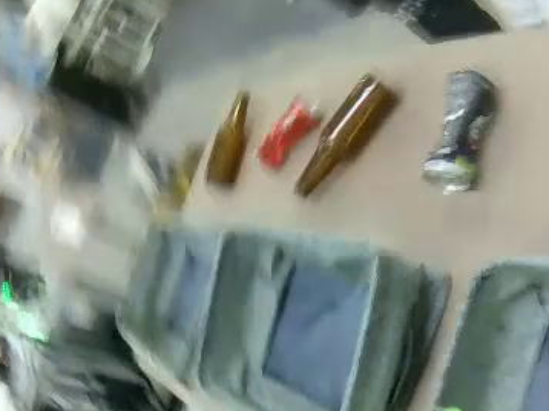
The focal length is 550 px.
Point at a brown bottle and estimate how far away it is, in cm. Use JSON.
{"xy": [368, 103], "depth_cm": 70.3}
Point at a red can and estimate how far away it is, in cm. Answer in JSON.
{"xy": [299, 118], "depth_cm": 83.9}
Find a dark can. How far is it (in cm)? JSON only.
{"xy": [471, 94], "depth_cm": 55.3}
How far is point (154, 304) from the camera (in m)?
1.03
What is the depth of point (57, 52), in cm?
435.9
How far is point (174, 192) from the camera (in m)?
3.06
